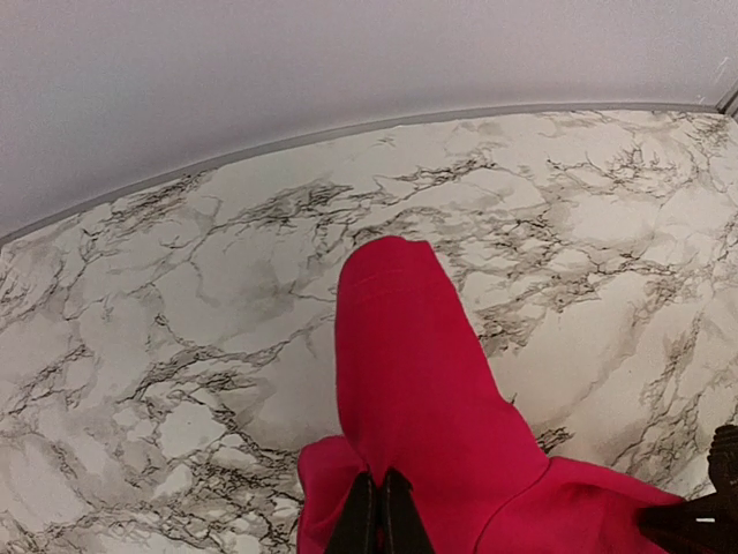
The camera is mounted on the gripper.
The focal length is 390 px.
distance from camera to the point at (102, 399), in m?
0.264 m

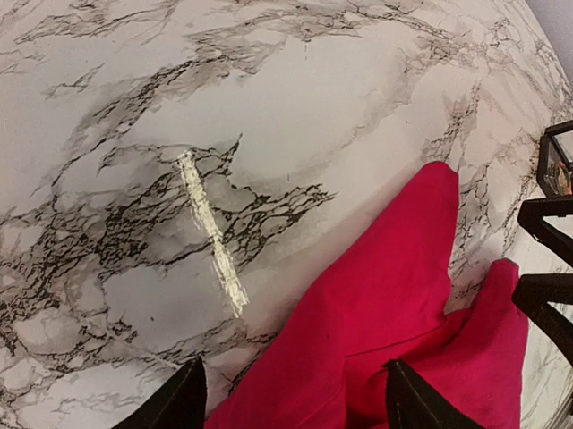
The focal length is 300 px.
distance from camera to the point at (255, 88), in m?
0.153 m

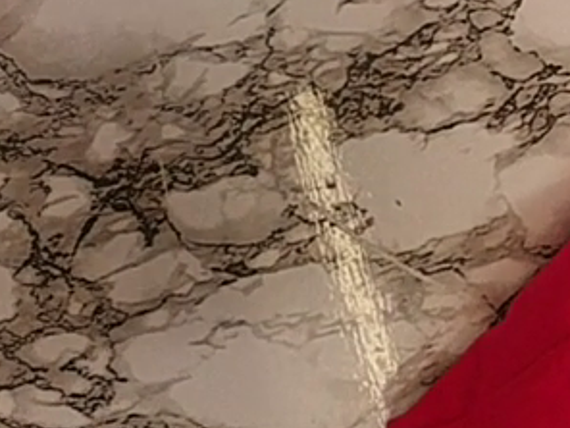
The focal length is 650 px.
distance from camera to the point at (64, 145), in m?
0.222 m

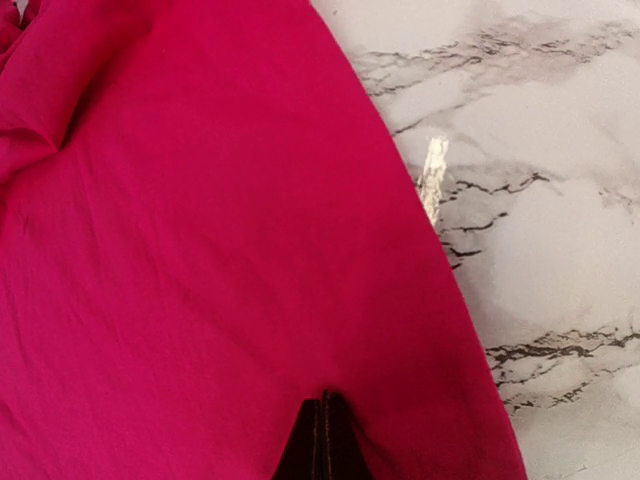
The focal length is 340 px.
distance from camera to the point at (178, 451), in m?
0.113 m

